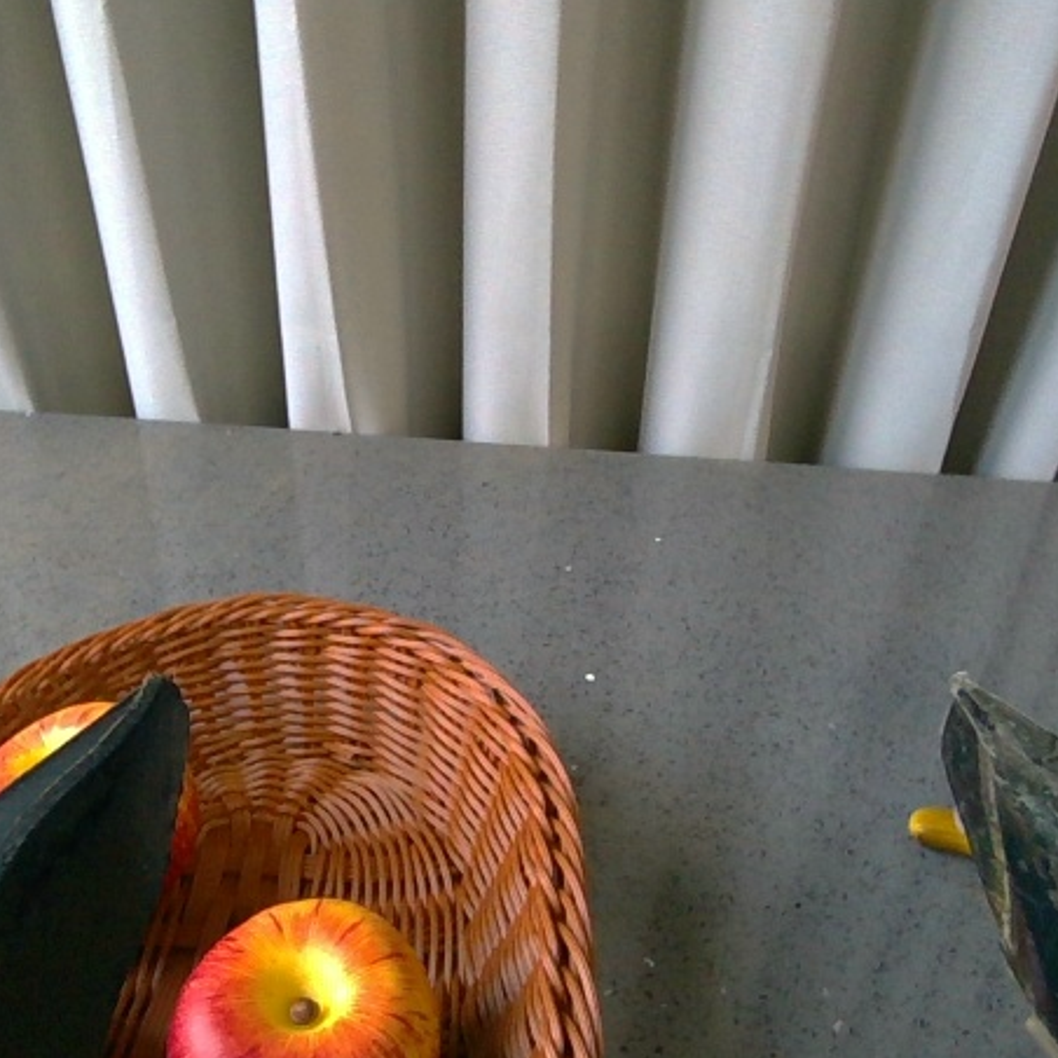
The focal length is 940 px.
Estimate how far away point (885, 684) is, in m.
0.467
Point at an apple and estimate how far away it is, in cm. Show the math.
Location: (310, 981)
Endpoints: (188, 980), (427, 980)
Apparent size = 427 - 188 = 239 px
Real size ≈ 6.3 cm
Depth = focal length * real size / apparent size = 940 * 6.3 / 239 = 24.8 cm
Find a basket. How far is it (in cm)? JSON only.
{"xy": [371, 768], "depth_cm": 39.4}
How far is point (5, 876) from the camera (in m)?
0.068
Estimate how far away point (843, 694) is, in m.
0.462
